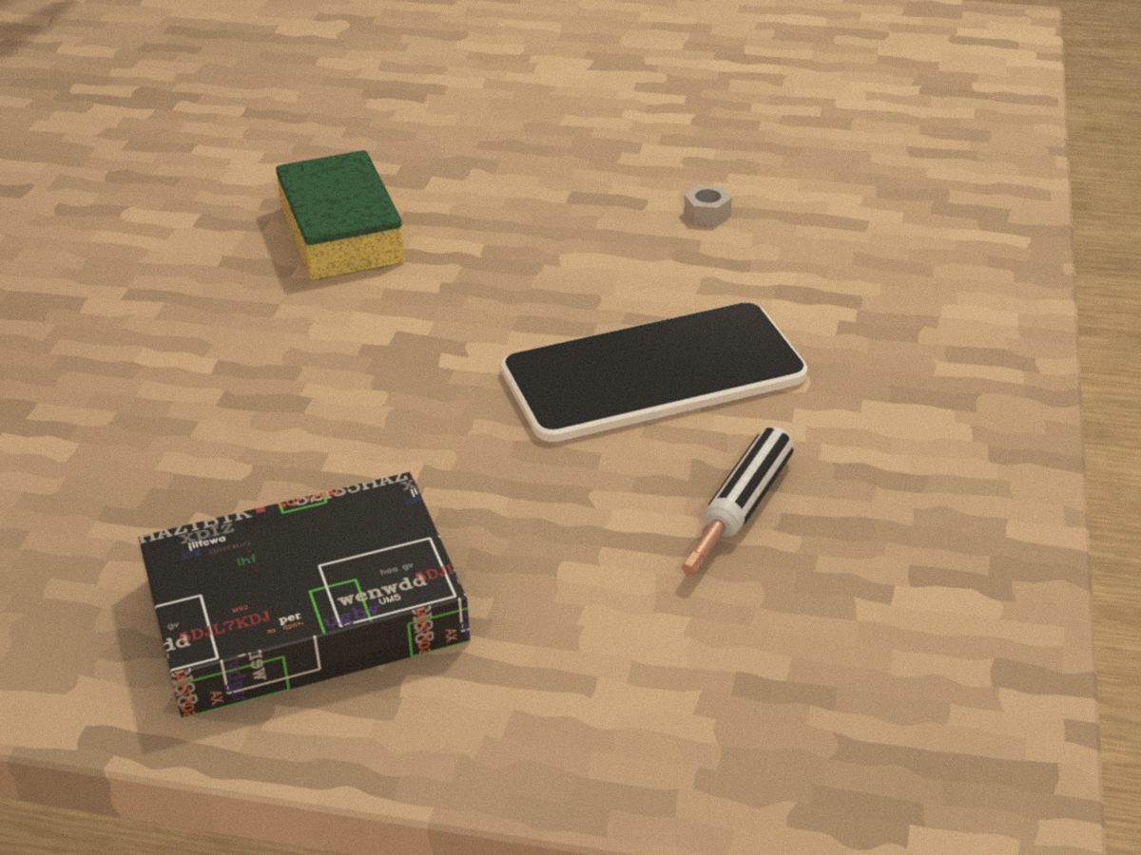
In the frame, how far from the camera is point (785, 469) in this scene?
0.857 meters

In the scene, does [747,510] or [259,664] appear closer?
[259,664]

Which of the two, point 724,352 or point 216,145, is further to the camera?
point 216,145

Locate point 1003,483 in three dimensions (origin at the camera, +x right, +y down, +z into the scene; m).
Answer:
(0.218, 0.028, 0.847)

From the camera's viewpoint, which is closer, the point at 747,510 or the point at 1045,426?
the point at 747,510

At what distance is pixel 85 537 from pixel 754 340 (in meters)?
0.370

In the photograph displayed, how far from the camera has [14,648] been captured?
76.6 cm

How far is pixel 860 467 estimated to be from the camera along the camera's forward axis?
2.813ft

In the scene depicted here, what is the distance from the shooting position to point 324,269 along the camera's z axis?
3.256 ft

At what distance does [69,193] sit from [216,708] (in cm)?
47.0

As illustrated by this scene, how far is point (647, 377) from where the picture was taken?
905 millimetres

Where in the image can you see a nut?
(707, 205)

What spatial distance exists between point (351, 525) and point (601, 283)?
272mm

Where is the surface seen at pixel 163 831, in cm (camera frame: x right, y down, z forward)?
(-40.6, 40.3, 167.6)

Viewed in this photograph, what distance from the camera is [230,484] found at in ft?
2.800

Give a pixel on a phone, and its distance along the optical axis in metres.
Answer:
[651, 370], 0.910 metres

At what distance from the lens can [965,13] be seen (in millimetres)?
1266

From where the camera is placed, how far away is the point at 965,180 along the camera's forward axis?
3.534 feet

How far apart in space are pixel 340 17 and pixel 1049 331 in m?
0.608
